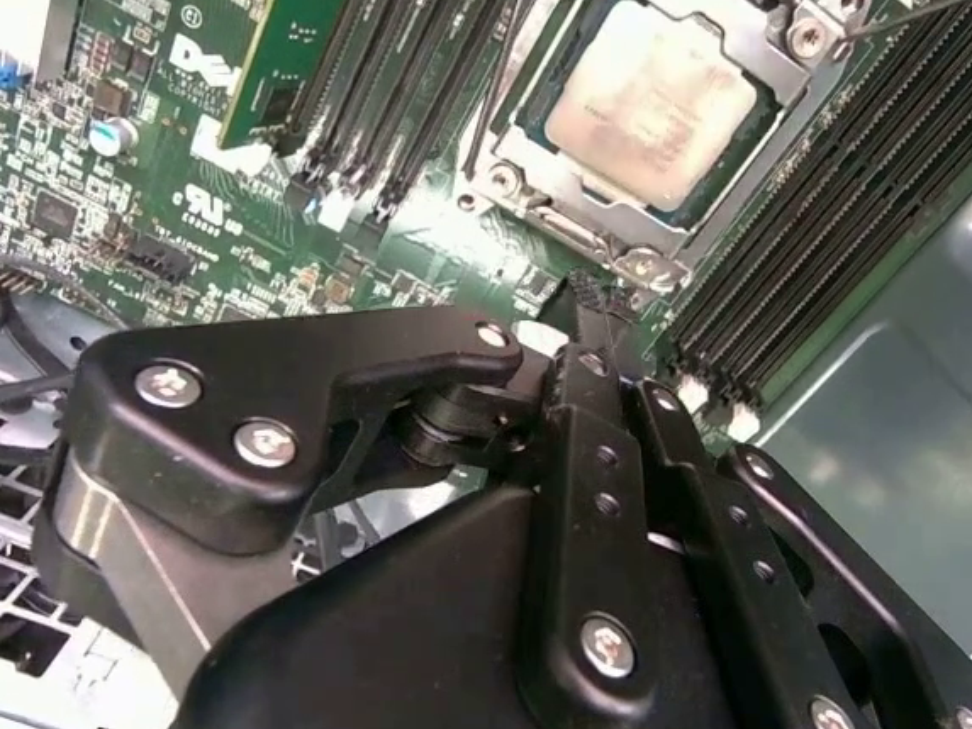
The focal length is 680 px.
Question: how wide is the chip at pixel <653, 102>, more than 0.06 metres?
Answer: no

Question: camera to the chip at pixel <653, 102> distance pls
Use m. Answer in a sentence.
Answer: From where the picture was taken, the chip at pixel <653, 102> is about 0.168 metres away.

